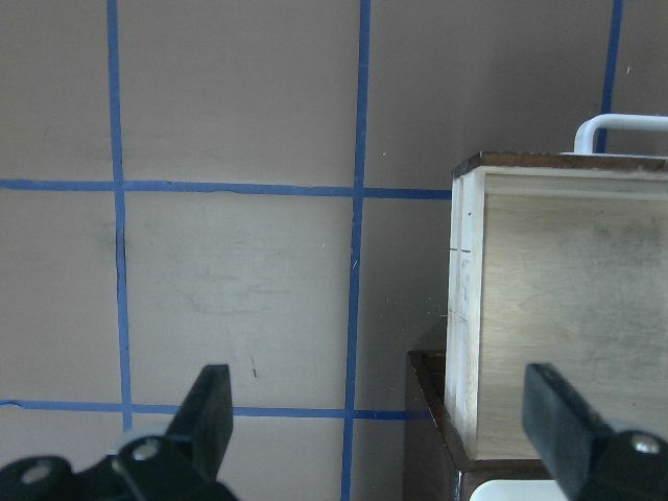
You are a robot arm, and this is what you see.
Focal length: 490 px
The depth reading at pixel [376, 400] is fifty-two centimetres.
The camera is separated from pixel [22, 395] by fifty-two centimetres.
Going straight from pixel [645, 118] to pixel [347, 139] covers twenty-five centimetres.
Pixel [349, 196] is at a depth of forty-nine centimetres.
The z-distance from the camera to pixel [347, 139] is forty-eight centimetres.
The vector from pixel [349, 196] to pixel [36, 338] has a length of thirty-six centimetres.
